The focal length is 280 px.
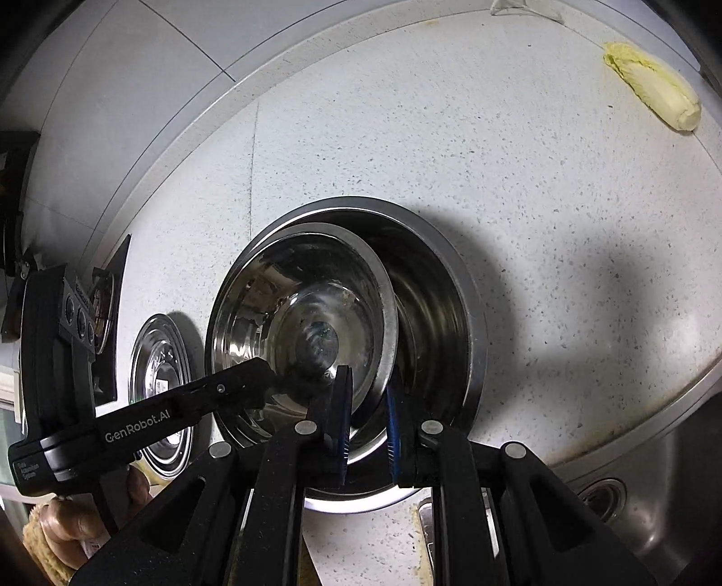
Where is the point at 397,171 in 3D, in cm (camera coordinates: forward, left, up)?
(20.9, -2.9, 10.9)

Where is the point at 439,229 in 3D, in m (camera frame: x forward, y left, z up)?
(0.183, -0.053, 0.052)

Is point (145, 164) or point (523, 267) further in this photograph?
point (145, 164)

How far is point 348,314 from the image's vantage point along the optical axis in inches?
6.11

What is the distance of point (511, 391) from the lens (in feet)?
0.463

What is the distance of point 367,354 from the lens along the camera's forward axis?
14.8 cm

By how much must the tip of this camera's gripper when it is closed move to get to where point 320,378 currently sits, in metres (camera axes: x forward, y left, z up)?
(0.031, 0.026, -0.008)

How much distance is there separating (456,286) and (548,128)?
190mm

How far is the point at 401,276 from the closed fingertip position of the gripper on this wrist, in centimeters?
5.7

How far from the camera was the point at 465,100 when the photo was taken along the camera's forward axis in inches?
7.87

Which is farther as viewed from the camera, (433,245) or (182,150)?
(182,150)

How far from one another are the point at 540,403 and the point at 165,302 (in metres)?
0.426

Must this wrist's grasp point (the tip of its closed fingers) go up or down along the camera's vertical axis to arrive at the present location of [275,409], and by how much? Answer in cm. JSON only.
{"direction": "down", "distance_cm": 2.6}

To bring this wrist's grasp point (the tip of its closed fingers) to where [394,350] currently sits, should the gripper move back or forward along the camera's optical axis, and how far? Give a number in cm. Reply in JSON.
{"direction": "back", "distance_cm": 2.5}

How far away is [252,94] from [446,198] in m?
0.431

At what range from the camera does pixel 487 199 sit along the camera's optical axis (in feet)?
0.569

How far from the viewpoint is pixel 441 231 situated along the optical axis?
182mm

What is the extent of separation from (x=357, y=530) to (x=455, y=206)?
0.802 feet

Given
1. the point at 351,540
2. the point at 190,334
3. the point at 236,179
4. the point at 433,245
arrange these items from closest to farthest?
the point at 433,245 < the point at 351,540 < the point at 190,334 < the point at 236,179

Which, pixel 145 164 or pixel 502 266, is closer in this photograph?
pixel 502 266

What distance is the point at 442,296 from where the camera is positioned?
0.129 meters

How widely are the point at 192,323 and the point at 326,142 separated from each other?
246 millimetres

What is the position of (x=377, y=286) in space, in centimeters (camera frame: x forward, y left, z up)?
(11.8, -0.6, 0.8)

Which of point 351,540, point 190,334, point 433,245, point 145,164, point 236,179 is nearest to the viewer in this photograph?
point 433,245

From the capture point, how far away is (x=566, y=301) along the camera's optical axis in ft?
0.452

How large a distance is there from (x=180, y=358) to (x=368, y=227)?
0.234 metres

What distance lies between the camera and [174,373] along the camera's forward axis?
10.36 inches
